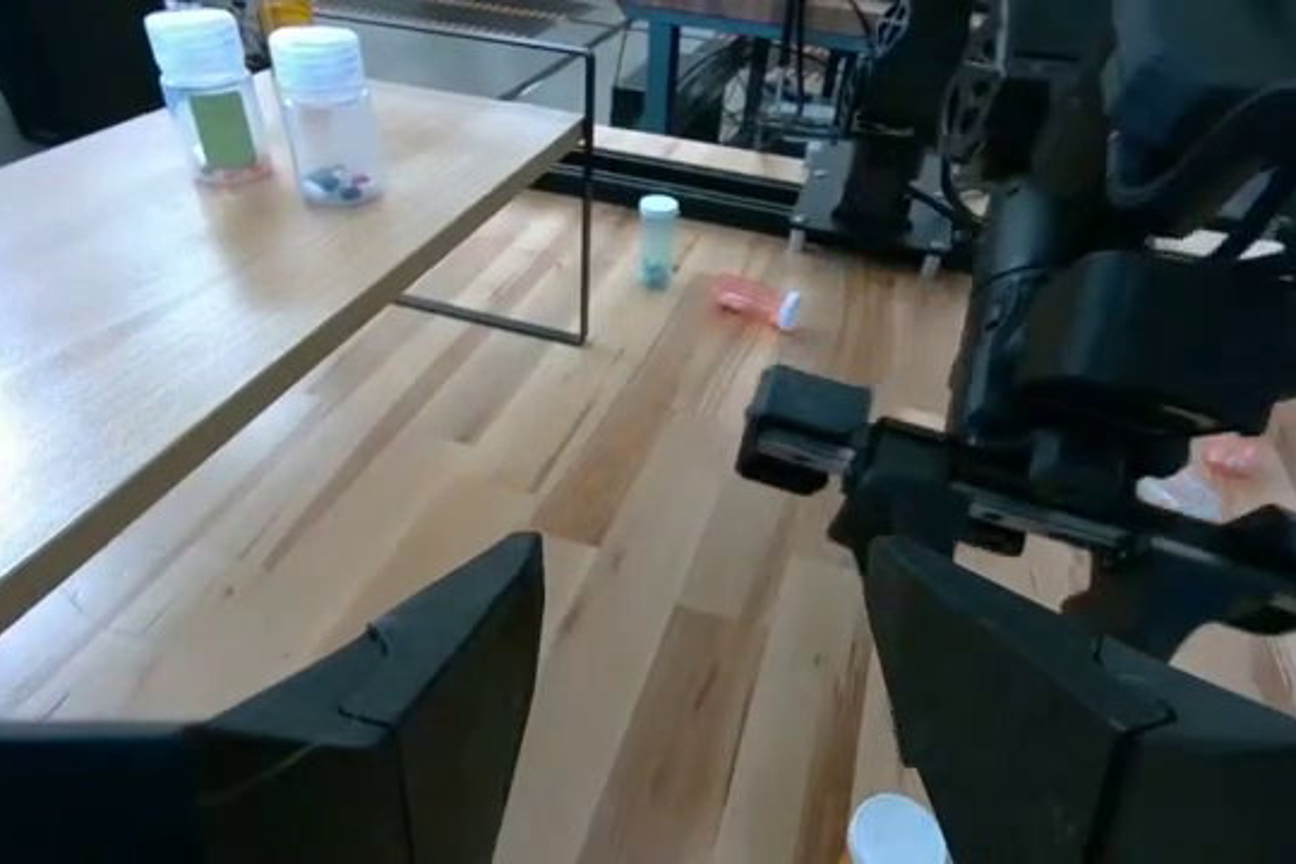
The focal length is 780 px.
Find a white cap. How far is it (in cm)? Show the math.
Pixel: (183, 56)
Endpoints: (153, 52), (239, 40)
Apparent size = √((239 − 153)² + (52 − 40)²) = 87 px
Actual size ≈ 3.1 cm
Depth = focal length × actual size ÷ apparent size = 780 × 3.1 ÷ 87 = 27.8 cm
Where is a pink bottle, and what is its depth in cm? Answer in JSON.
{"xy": [771, 303], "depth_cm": 54.5}
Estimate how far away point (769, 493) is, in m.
0.408
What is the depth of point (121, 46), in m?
2.623
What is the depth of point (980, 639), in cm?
7.8
